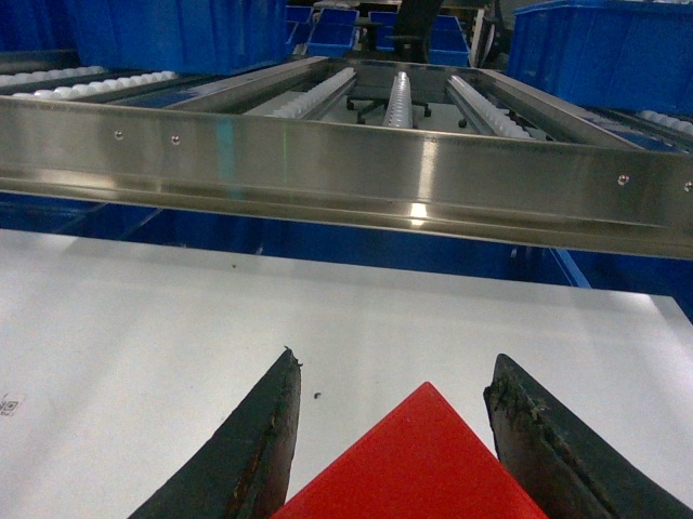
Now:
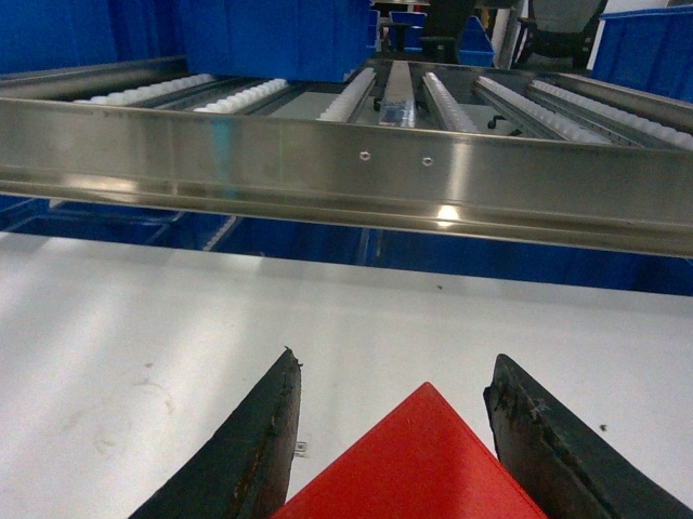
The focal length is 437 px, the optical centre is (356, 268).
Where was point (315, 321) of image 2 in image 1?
[93, 296]
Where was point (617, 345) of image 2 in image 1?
[379, 322]
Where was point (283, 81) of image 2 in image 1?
[171, 73]
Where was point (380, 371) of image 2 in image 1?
[128, 342]
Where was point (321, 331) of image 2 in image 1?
[93, 305]
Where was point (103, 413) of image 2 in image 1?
out of view
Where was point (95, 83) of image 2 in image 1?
out of view
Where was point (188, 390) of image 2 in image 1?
out of view
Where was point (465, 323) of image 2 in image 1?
[238, 300]
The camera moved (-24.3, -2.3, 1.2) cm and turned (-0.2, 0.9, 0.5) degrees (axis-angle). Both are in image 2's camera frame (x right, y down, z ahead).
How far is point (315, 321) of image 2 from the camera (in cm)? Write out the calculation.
Match in image 1: (93, 296)
Lens distortion: small
Without the rotation = (93, 296) rotated by (0.2, -0.9, -0.5) degrees = (84, 297)
Shift in x = 84 - 315 = -231 px
Pixels from centre = 84 - 356 = -272 px
Depth = (focal length * move right - pixels from centre * move ahead) / shift = (437 * (-24.3) - (-272) * 1.2) / (-231) = (-10619.1 - (-326.4)) / (-231) = -10292.7 / (-231) = 44.6 cm
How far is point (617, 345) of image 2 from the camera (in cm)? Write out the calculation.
Match in image 1: (379, 322)
Lens distortion: small
Without the rotation = (379, 322) rotated by (0.2, -0.9, -0.5) degrees = (373, 320)
Shift in x = 373 - 617 = -244 px
Pixels from centre = 373 - 356 = 17 px
Depth = (focal length * move right - pixels from centre * move ahead) / shift = (437 * (-24.3) - 17 * 1.2) / (-244) = (-10619.1 - 20.4) / (-244) = -10639.5 / (-244) = 43.6 cm
